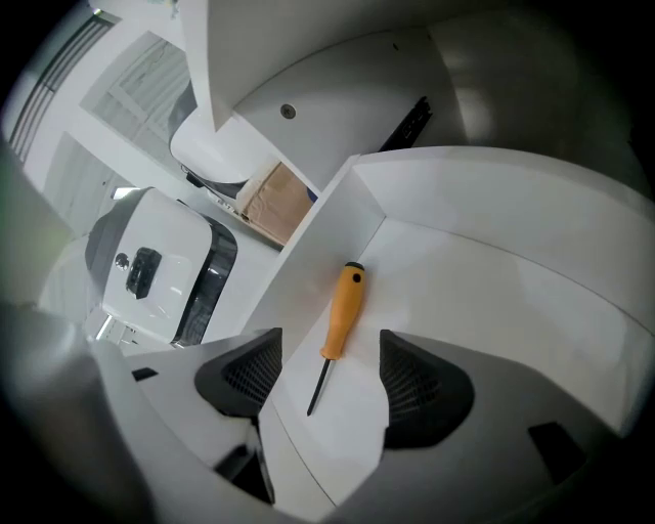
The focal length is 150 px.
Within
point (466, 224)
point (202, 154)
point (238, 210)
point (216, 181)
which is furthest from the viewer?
point (216, 181)

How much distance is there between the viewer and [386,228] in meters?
0.172

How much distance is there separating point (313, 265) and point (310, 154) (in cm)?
10.6

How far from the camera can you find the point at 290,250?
13.0 centimetres

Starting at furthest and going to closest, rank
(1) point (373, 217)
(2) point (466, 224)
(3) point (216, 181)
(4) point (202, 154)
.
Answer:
(3) point (216, 181) > (4) point (202, 154) > (1) point (373, 217) > (2) point (466, 224)

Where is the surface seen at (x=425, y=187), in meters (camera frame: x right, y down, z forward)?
(0.071, -0.053, 0.098)

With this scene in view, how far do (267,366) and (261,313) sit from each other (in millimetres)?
69

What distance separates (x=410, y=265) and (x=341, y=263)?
2.77 inches

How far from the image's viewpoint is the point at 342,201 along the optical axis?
13.8 cm

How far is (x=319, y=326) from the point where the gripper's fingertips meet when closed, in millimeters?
70

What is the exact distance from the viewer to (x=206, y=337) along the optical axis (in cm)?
42.8

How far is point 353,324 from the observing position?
0.148 m

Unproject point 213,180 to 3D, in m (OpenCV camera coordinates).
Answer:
(-0.407, -0.278, 0.436)

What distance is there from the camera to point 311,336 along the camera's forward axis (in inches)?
6.79

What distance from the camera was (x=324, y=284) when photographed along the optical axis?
0.163 meters

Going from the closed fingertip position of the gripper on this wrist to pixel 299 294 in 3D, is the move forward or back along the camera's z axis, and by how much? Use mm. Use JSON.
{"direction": "forward", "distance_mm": 43}

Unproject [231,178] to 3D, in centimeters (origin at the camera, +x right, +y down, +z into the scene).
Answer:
(-30.8, -25.6, 41.0)

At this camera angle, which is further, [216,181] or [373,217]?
[216,181]

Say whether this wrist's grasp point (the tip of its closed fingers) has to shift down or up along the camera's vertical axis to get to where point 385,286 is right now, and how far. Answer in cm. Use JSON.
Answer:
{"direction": "up", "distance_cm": 2.7}

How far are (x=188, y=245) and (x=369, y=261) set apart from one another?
1.786 feet

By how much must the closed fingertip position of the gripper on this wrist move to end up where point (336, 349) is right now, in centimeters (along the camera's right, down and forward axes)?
(1.3, 3.1, 2.6)

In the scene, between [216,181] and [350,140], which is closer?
[350,140]

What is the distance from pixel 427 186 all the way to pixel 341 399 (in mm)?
196

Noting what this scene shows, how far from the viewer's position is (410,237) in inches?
5.85

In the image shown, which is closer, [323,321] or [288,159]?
[288,159]

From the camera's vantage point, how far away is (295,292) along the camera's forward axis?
146 mm

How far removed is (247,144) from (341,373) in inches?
21.64
